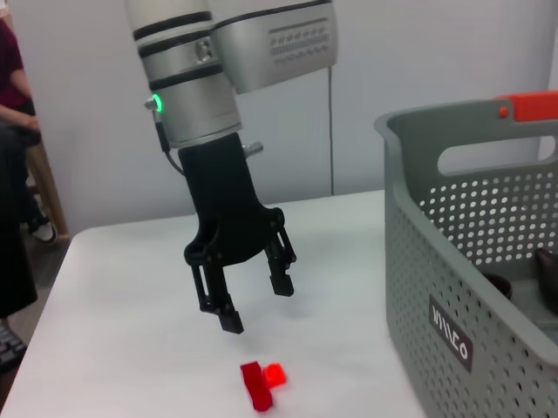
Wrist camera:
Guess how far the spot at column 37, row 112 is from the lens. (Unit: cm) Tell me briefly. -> I'd estimate 70.8cm.
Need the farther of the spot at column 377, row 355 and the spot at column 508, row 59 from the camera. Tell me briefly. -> Farther: the spot at column 508, row 59
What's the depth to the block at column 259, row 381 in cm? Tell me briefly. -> The camera is 42.1cm from the block at column 259, row 381.
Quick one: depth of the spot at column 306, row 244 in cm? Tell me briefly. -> I'd say 63.7cm.
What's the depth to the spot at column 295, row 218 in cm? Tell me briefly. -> It's about 70.4cm away.
